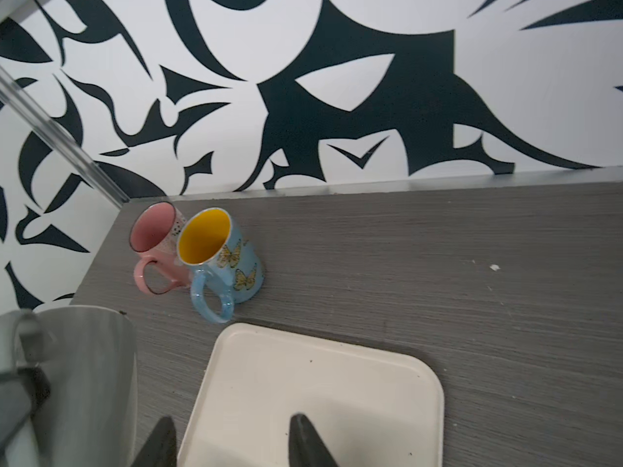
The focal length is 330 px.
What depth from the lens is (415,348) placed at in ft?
1.27

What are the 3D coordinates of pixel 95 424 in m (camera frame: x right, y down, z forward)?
(-0.111, 0.092, 0.149)

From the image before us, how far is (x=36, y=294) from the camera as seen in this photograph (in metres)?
0.58

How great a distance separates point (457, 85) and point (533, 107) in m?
0.08

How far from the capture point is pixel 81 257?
67.3cm

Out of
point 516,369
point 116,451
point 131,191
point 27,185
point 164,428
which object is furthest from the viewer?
point 131,191

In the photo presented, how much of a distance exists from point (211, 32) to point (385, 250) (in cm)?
34.5

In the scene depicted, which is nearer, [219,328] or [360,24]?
[360,24]

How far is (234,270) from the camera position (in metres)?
0.42

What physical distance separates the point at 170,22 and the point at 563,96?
45.3cm

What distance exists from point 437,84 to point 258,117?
0.772 ft

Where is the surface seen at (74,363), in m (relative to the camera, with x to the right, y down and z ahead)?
(-0.129, 0.067, 0.156)

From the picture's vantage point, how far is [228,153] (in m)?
0.57

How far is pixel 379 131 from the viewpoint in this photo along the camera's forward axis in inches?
19.02

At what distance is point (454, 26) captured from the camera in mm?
373

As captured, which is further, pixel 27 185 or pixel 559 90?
pixel 27 185

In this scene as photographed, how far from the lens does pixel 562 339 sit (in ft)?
1.18

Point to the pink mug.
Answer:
(156, 237)
